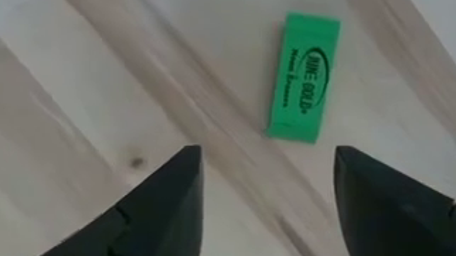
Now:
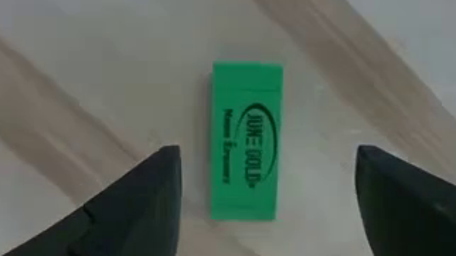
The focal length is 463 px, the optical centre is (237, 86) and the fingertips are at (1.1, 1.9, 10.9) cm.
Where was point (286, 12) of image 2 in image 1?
out of view
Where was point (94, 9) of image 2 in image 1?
out of view
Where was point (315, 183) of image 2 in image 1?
[351, 118]
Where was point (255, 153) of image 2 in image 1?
[310, 86]
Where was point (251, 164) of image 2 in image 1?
[305, 95]
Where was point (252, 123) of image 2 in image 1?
[311, 63]
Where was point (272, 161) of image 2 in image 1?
[322, 95]
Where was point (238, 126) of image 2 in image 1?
[300, 63]
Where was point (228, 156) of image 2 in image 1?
[289, 86]
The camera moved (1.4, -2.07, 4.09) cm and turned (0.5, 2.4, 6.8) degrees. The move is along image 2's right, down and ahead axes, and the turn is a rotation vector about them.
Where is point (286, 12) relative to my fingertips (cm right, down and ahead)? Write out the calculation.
Match in image 1: out of view, so can't triangulate
Depth ≈ 13.0 cm
Right of the camera = (x - centre x) × depth / focal length = (286 - 237) × 13.0 / 463 = 1.4 cm
Down from the camera = (y - centre y) × depth / focal length = (12 - 86) × 13.0 / 463 = -2.1 cm
From the fingertips = (right, down, depth) - fingertips = (1.4, -2.1, 13.0) - (1.1, 1.9, 10.9) = (0.3, -4.0, 2.1) cm
Between the fingers? no
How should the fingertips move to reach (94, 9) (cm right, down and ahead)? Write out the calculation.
Match in image 1: out of view, so can't triangulate
Depth ≈ 12.8 cm
Right of the camera = (x - centre x) × depth / focal length = (94 - 237) × 12.8 / 463 = -4.0 cm
Down from the camera = (y - centre y) × depth / focal length = (9 - 86) × 12.8 / 463 = -2.1 cm
From the fingertips = (right, down, depth) - fingertips = (-4.0, -2.1, 12.8) - (1.1, 1.9, 10.9) = (-5.1, -4.0, 1.9) cm
Between the fingers? no
